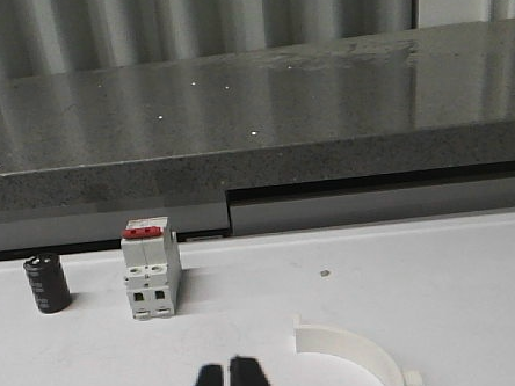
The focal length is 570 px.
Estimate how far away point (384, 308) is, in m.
0.454
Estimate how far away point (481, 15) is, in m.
1.020
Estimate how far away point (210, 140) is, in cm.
58.1
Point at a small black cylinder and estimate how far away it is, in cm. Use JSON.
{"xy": [45, 275], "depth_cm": 49.1}
